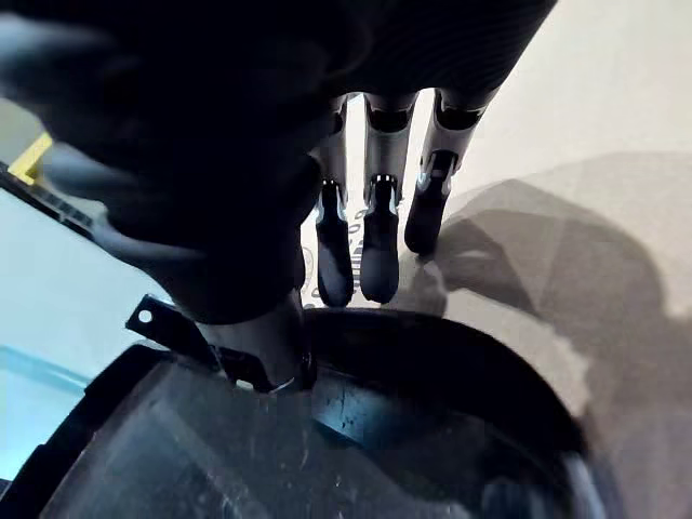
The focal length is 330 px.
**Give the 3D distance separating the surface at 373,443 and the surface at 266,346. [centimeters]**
approximately 5.4cm

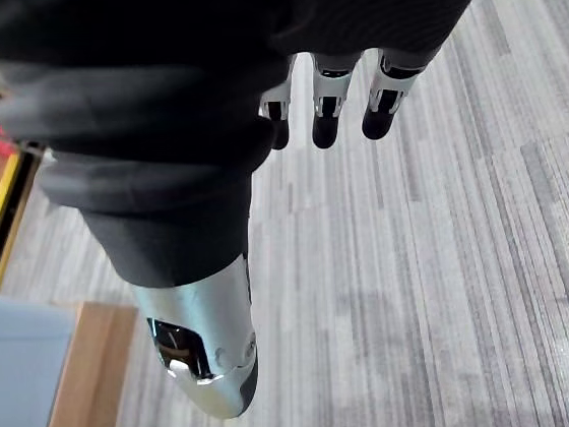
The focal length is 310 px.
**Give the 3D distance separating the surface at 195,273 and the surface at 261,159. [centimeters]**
approximately 2.8cm

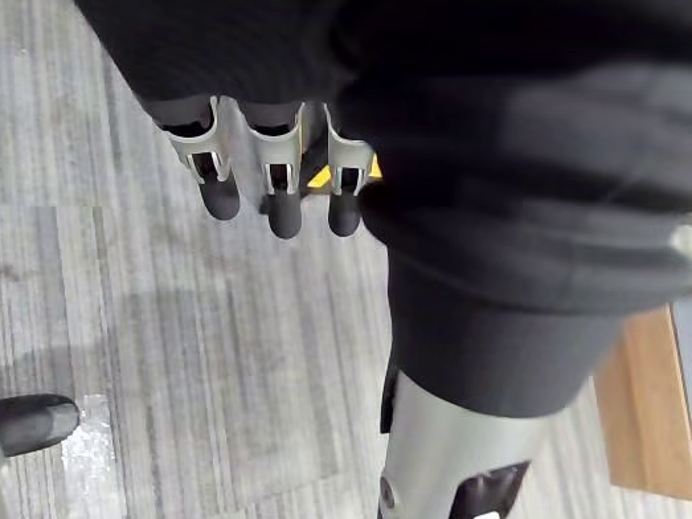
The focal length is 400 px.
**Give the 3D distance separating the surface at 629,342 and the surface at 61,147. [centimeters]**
approximately 140.0cm

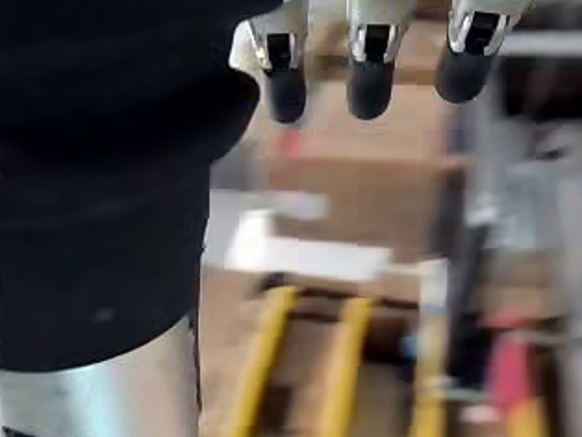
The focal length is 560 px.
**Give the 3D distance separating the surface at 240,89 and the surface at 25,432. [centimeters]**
approximately 5.9cm

